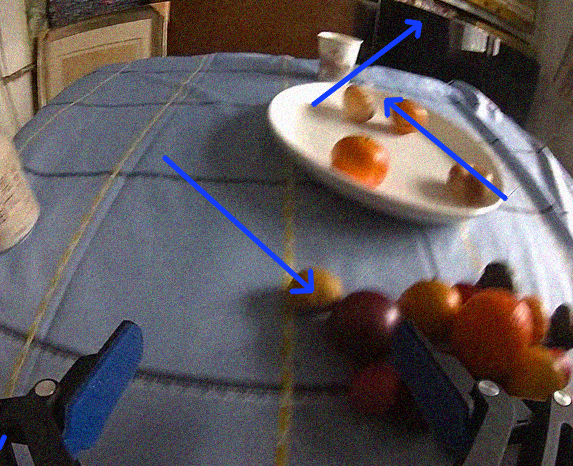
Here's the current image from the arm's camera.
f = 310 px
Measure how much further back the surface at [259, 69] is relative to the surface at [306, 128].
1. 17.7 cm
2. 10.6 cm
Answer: 1.
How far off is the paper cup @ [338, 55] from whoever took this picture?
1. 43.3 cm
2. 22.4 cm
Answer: 1.
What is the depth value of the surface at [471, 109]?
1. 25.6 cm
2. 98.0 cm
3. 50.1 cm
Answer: 3.
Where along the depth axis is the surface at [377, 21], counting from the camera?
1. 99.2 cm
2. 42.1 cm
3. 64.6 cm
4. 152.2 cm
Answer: 1.
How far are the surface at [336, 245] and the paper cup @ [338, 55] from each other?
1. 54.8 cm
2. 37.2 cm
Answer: 2.
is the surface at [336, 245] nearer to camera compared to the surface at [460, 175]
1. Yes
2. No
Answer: 1.
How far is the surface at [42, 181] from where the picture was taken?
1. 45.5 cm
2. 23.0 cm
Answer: 2.
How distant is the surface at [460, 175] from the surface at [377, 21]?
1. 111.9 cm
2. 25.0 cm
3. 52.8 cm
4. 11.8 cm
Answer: 1.
